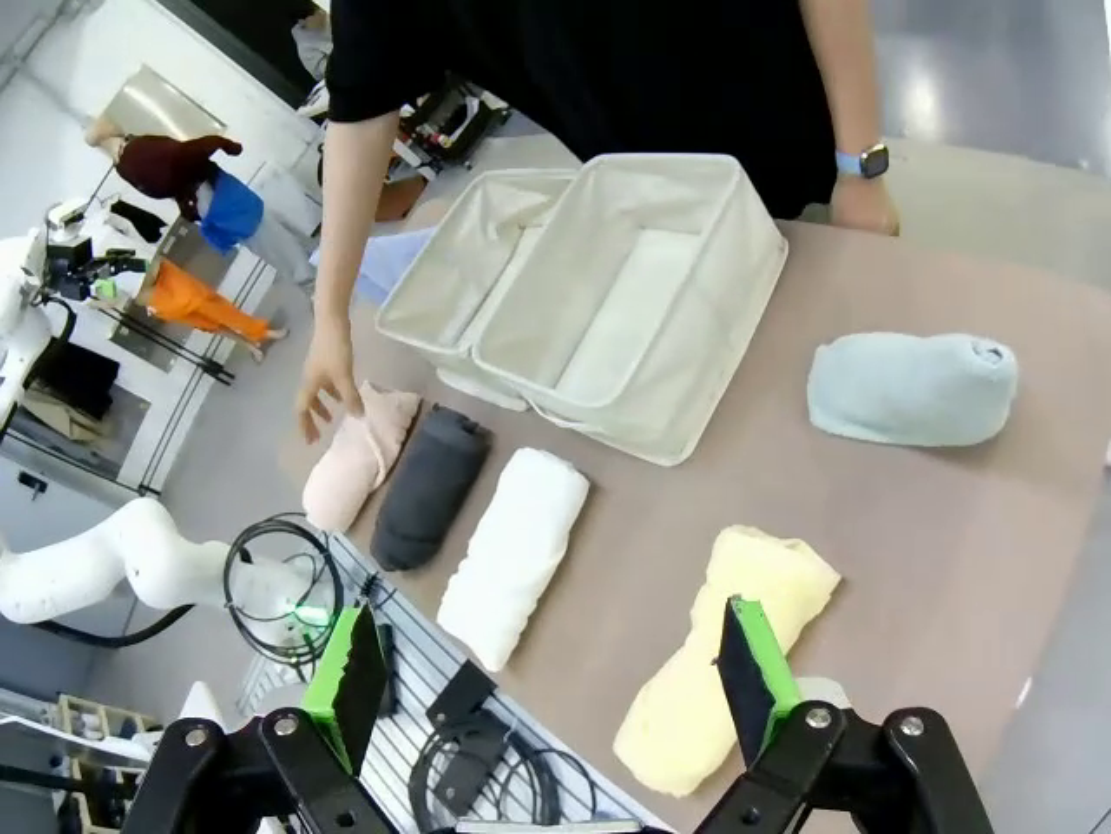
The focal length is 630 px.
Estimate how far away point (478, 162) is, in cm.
303.0
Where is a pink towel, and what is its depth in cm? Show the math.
Position in the image: (368, 442)
Edges: (318, 527), (397, 391)
Span in pixels = √((397 − 318)² + (527 − 391)²) = 157 px
True span ≈ 23.4 cm
Depth = focal length × true span ÷ span in pixels = 630 × 23.4 ÷ 157 = 93.9 cm
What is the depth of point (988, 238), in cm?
135.6
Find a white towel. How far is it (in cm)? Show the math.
Position in the image: (518, 542)
Edges: (468, 646), (559, 459)
Span in pixels = √((559 − 468)² + (646 − 459)²) = 208 px
True span ≈ 21.0 cm
Depth = focal length × true span ÷ span in pixels = 630 × 21.0 ÷ 208 = 63.6 cm
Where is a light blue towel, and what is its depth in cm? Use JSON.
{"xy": [900, 390], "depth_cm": 39.7}
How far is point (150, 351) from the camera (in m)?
3.715
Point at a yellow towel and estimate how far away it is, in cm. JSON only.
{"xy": [677, 734], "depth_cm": 43.9}
